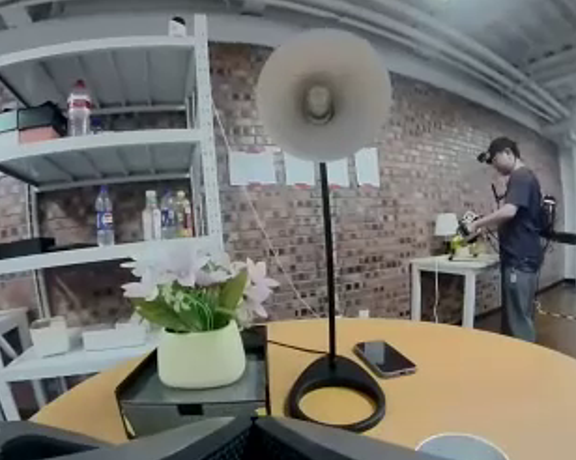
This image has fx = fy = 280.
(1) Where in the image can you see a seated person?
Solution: I can't answer that: there isn't a seated person in the photo.
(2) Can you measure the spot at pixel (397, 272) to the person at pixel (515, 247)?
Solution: Estimated: 2.8 ft.
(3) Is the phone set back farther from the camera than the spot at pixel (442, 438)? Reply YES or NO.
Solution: YES
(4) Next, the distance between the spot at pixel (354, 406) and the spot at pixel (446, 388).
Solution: My estimate is 0.5 ft.
